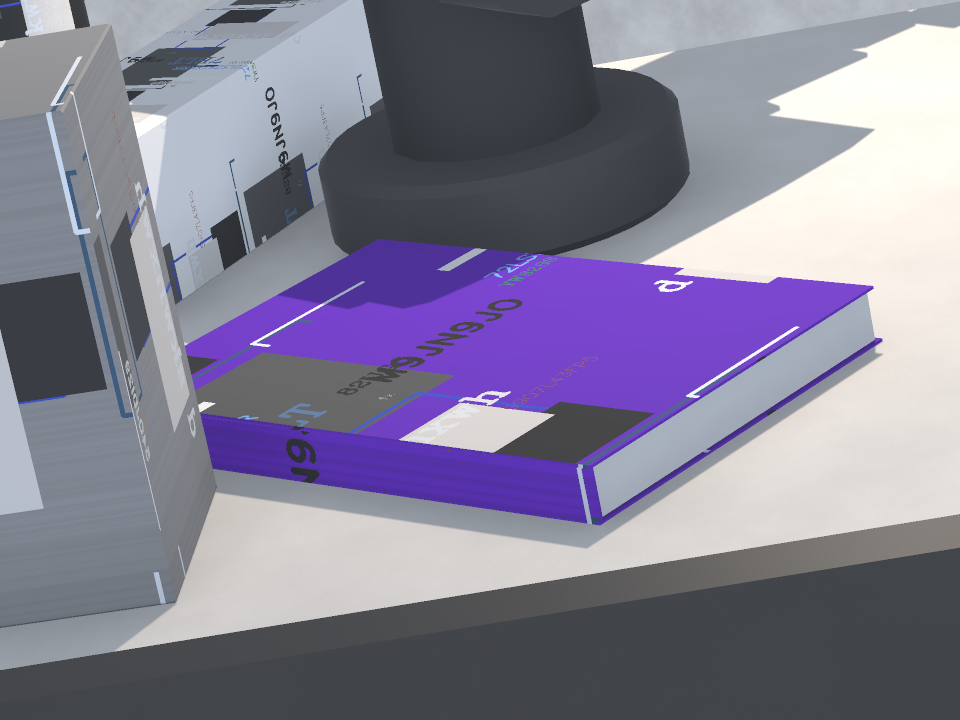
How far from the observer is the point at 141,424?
55.01 inches

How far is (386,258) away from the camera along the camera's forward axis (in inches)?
64.19

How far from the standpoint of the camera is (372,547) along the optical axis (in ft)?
4.667

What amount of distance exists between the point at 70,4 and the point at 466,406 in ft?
1.430

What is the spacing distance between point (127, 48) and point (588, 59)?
11.989ft

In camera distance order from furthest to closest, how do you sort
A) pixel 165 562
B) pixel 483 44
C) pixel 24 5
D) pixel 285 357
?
1. pixel 24 5
2. pixel 483 44
3. pixel 285 357
4. pixel 165 562

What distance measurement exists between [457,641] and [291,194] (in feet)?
2.380

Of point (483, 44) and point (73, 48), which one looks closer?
point (73, 48)

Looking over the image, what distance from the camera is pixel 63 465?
139.5 centimetres

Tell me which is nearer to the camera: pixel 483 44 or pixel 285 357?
pixel 285 357

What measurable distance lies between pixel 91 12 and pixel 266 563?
3.937 meters

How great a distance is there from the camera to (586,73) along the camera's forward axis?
1691mm

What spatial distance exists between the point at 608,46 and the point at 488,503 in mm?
3571

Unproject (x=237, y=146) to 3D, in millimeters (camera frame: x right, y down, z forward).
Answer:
(-95, -84, 1722)

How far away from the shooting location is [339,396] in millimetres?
1501

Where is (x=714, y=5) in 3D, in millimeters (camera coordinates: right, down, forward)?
(261, -395, 4891)

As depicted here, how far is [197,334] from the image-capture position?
1.654 metres

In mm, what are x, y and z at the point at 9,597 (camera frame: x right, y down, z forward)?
(-151, 76, 1414)

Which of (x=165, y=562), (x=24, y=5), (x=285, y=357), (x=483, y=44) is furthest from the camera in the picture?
(x=24, y=5)

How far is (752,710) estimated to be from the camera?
105.0 cm

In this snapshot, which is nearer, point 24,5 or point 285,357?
point 285,357

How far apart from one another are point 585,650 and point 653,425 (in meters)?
0.378

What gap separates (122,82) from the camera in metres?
1.445
